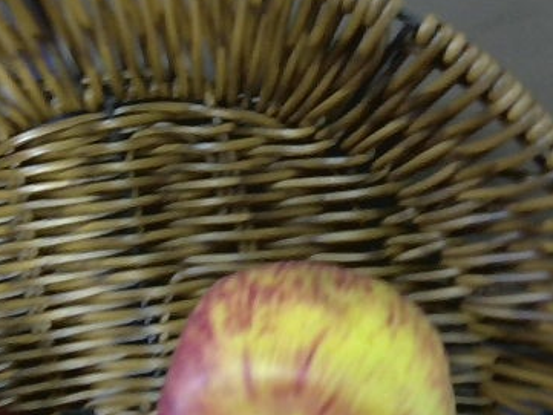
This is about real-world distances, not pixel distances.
Between the spot at column 541, row 209 and the spot at column 282, row 195, the distance is 6.0 centimeters.
Weighing the spot at column 282, row 195 against the spot at column 222, row 22 for camera distance, the nearer is the spot at column 222, row 22.
From the lens, the spot at column 541, row 209 is about 15.8 centimeters away.
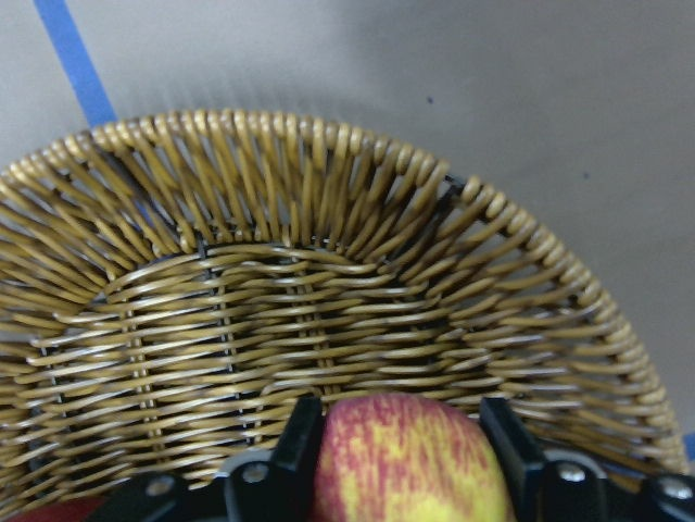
Between the spot at column 525, row 63 and the brown wicker basket at column 273, row 272, the distance is 10.6 centimeters.
From the lens, the spot at column 477, row 302 is about 16.7 centimeters away.
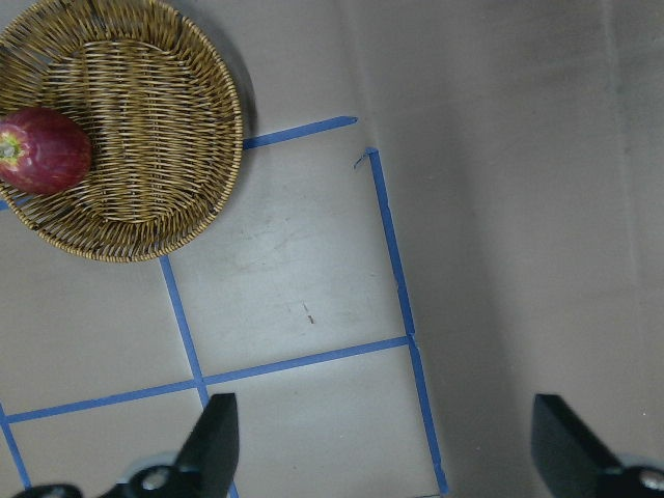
Between the spot at column 521, row 164 and the basket at column 156, row 208, the distance is 37.3 centimeters.
From the lens, the basket at column 156, row 208 is about 49.3 centimeters away.
